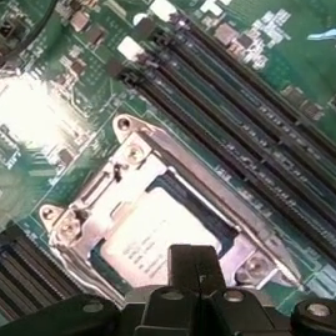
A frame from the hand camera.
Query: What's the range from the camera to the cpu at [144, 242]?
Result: 21.4cm.
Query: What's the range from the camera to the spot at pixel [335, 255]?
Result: 20.1cm.
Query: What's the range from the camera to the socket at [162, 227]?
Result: 21.1cm.
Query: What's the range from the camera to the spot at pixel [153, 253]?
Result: 21.4cm.
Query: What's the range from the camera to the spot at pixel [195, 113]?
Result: 20.6cm.
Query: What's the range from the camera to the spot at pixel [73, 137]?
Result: 22.1cm.
